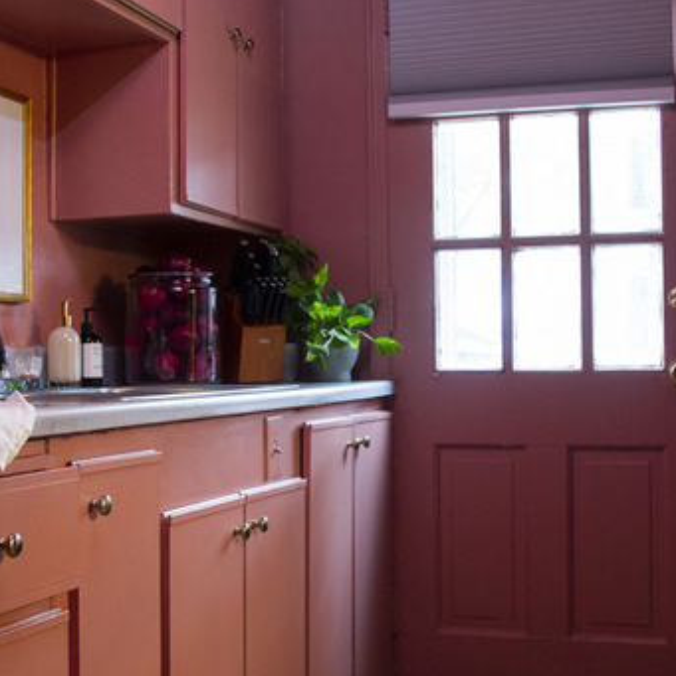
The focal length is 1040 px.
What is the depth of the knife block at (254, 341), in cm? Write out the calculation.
Endpoints: (230, 291), (230, 383)
Real size ≈ 23.8 cm
Size in the image = 383 - 291 = 92 px
Distance = focal length * real size / size in the image = 1040 * 23.8 / 92 = 269.0 cm
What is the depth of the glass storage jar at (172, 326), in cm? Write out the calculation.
Endpoints: (172, 269), (172, 383)
Real size ≈ 28.2 cm
Size in the image = 383 - 269 = 114 px
Distance = focal length * real size / size in the image = 1040 * 28.2 / 114 = 257.3 cm
